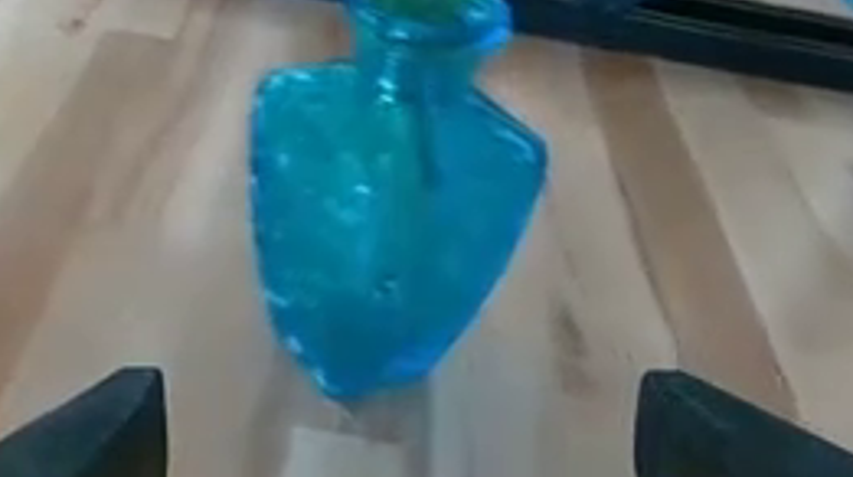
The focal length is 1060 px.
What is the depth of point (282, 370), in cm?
34.7
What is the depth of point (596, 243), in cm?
44.2
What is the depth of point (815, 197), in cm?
50.6
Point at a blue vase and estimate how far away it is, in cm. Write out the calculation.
Pixel: (393, 161)
Edges: (253, 187), (540, 187)
Span in pixels = 540 - 253 = 287 px
Physical span ≈ 8.4 cm
Distance = focal length · physical span / span in pixels = 1060 · 8.4 / 287 = 31.0 cm
